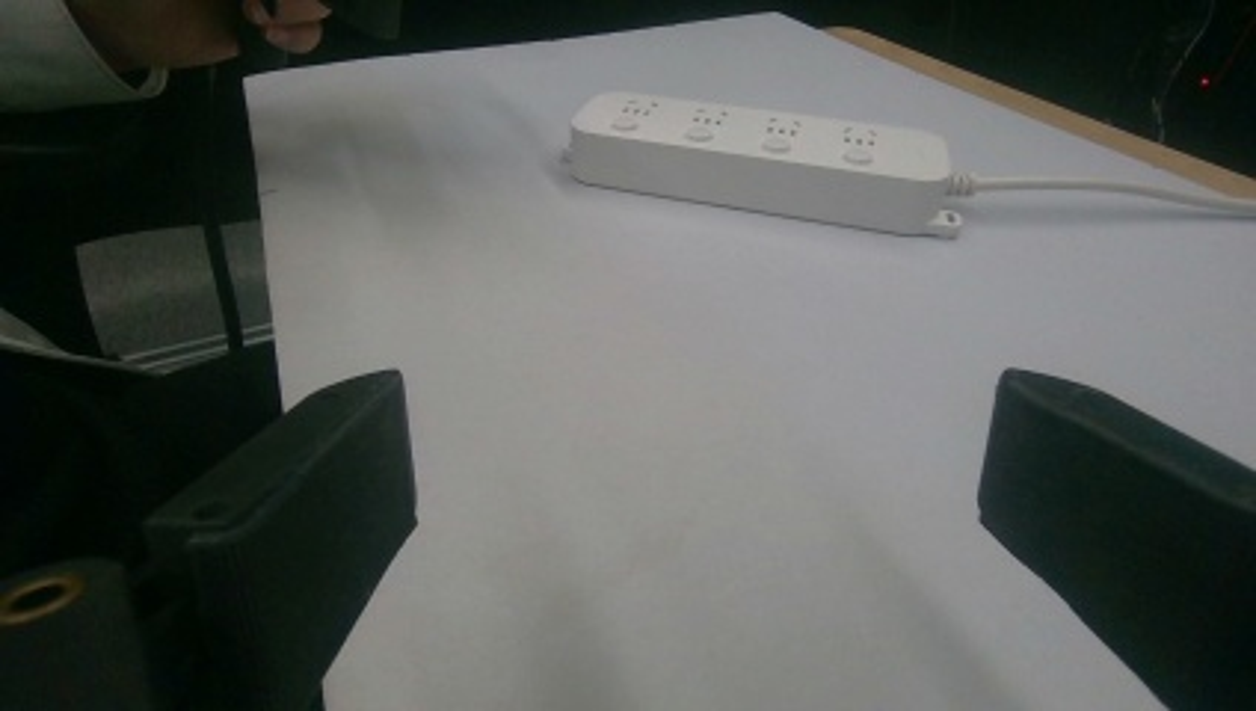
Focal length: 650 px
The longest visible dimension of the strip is 194 millimeters.
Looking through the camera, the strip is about 329 millimeters away.
